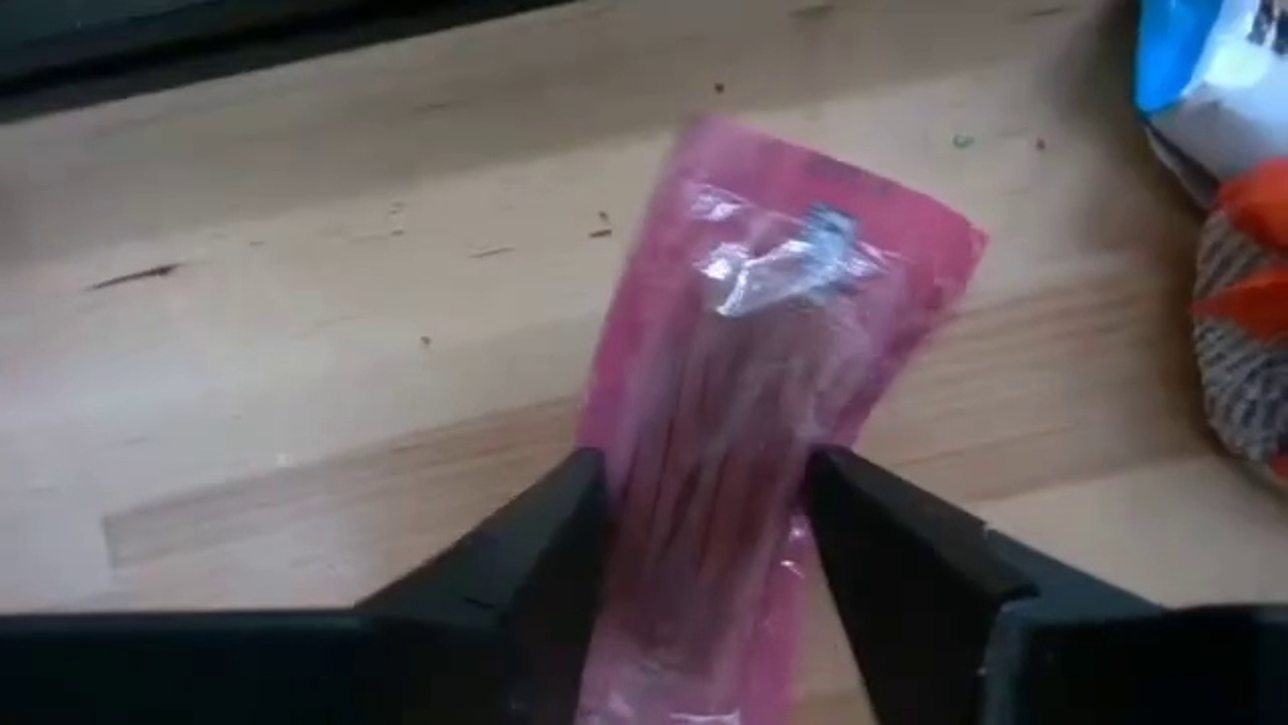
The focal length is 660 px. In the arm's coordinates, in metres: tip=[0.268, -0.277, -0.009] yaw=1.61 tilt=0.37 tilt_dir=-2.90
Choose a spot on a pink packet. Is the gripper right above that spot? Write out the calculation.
Pink packet: pixel (801, 264)
Where the gripper would land: (720, 476)
Offset right in the picture ≈ 0.012 m
Offset up in the picture ≈ 0.034 m
Picture right, in the arm's axes = (cos(yaw), sin(yaw)) = (cos(1.61), sin(1.61)) = (-0.039, 0.999)
Picture up, in the arm's axes = (-sin(yaw), cos(yaw)) = (-0.999, -0.039)
Move = offset right · picture right + offset up · picture up = 0.012 · (-0.039, 0.999) + 0.034 · (-0.999, -0.039) = (-0.034, 0.011) m
Goal = tip + move = (0.268, -0.277) + (-0.034, 0.011) = (0.234, -0.266) m
Distance to move = √((-0.034)² + 0.011²) = 0.036 m
Lined up (within 0.02 m)? 0.036 ≥ 0.02, so no
